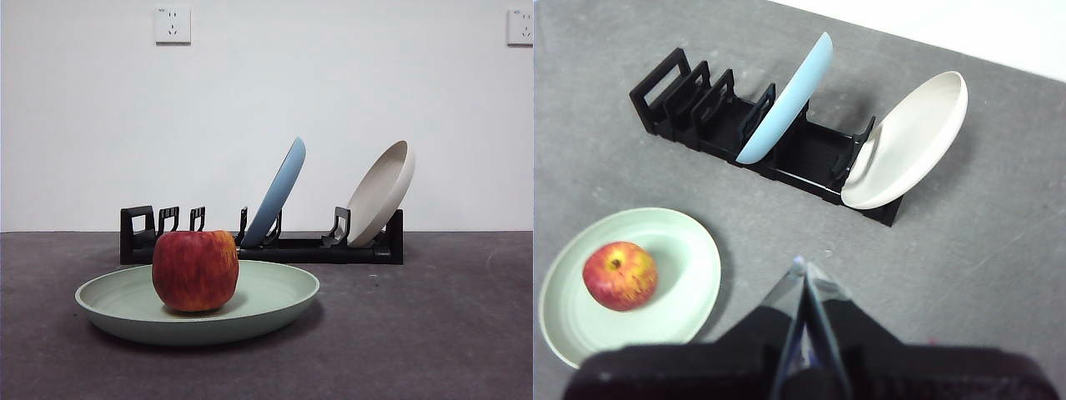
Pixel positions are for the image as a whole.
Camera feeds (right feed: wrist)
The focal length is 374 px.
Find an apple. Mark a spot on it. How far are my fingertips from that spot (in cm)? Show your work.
Where the fingertips would meet: pixel (805, 271), depth ≈ 13.4 cm
Apple: pixel (620, 276), depth ≈ 39.4 cm
Forward = object depth - fingertip depth = 39.4 - 13.4 = 26.0 cm
Right of the fingertips ≈ -19.3 cm
Down from the fingertips ≈ 5.5 cm
Distance = √(forward² + right² + down²) = √(26.0² + (-19.3)² + 5.5²) = 32.8 cm
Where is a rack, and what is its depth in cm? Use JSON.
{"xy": [726, 125], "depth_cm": 59.6}
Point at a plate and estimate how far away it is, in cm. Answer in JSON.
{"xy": [684, 267], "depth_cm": 46.3}
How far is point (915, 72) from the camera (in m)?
0.68
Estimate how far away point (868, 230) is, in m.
0.51
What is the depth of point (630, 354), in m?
0.06
